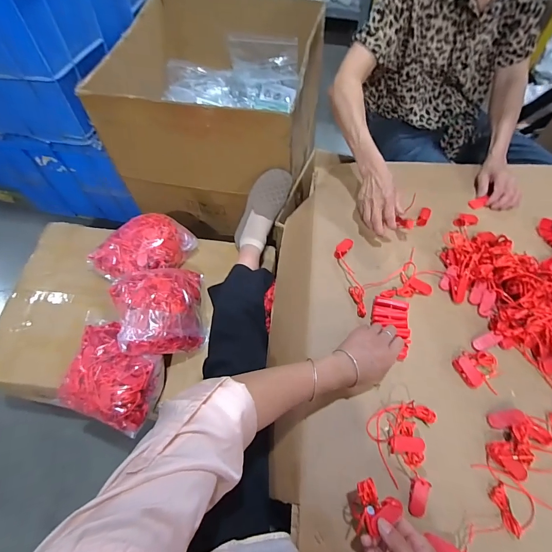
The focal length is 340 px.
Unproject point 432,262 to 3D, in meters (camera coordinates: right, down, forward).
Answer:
(0.310, -0.027, 0.666)

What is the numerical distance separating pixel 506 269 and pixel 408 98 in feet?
1.563

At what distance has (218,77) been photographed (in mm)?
1235

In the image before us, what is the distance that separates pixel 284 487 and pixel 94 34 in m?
1.091

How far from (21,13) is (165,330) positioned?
27.13 inches

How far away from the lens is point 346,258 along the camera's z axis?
685 millimetres

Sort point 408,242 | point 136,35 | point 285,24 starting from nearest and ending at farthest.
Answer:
1. point 408,242
2. point 136,35
3. point 285,24

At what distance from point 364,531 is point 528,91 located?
5.795 feet

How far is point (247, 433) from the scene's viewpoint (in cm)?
38.0

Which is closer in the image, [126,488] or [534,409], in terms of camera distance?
[126,488]

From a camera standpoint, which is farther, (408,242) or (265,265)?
(265,265)

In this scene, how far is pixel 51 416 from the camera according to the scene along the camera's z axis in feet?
3.175

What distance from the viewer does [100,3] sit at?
33.22 inches

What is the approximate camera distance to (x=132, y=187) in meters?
1.045

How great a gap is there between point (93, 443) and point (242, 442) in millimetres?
821

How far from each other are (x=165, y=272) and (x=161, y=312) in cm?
12.2

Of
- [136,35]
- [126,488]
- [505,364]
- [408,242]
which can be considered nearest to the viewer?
[126,488]

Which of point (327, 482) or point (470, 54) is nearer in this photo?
point (327, 482)

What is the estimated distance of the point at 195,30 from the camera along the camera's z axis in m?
1.104

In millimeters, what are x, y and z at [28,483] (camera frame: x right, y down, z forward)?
(-678, 568, 924)

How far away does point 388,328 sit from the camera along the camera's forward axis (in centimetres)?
54.8

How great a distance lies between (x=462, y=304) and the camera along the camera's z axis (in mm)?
624

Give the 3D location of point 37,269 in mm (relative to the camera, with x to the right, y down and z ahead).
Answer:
(-646, -18, 917)
